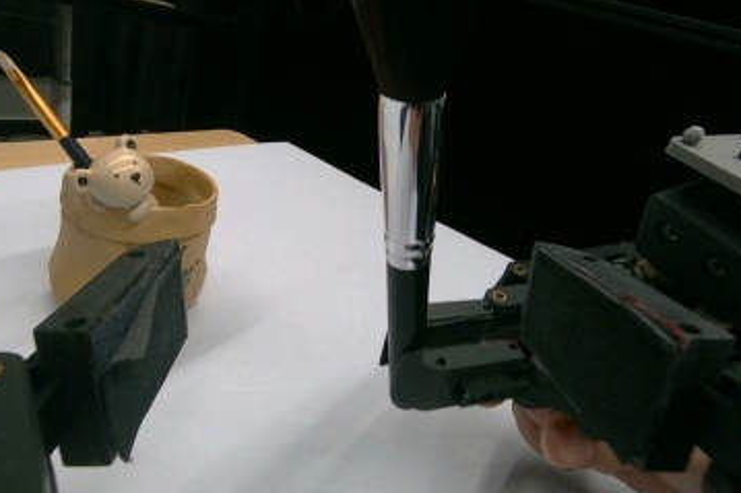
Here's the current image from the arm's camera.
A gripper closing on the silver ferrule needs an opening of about 12 millimetres.
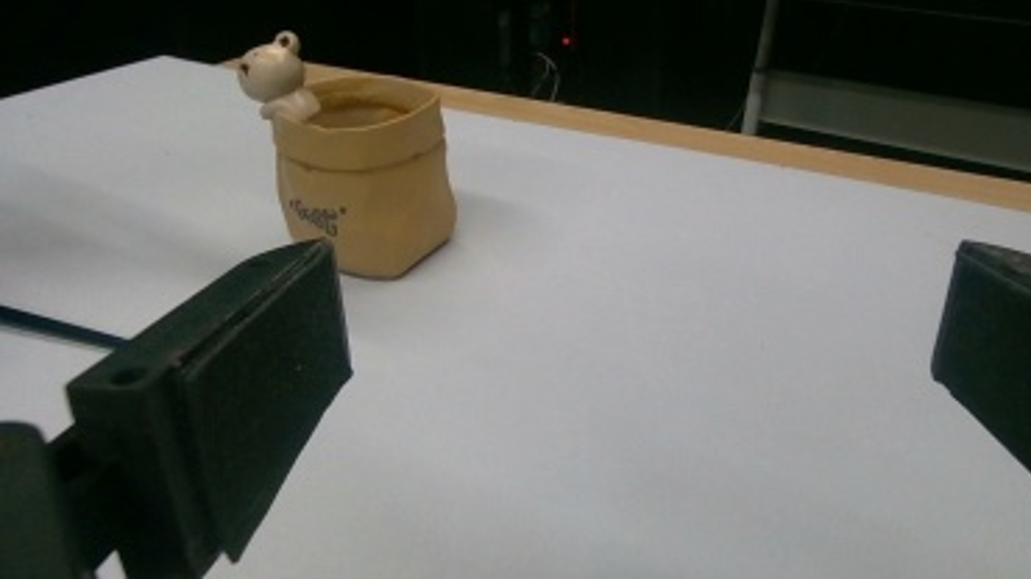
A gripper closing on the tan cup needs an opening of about 77 millimetres.
